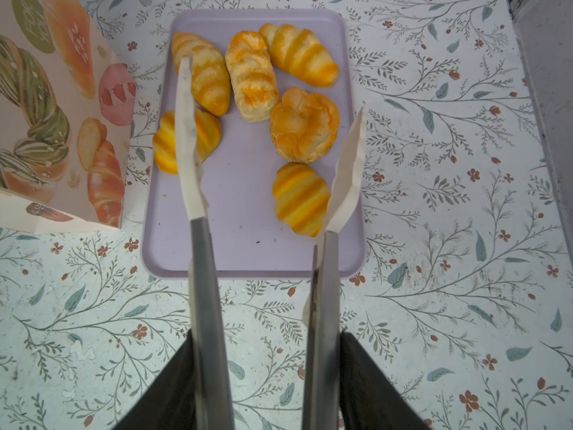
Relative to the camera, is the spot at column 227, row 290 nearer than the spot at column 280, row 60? yes
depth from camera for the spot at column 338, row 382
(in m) 0.083 m
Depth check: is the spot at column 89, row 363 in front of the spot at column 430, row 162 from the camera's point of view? yes
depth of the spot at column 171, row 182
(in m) 0.306 m
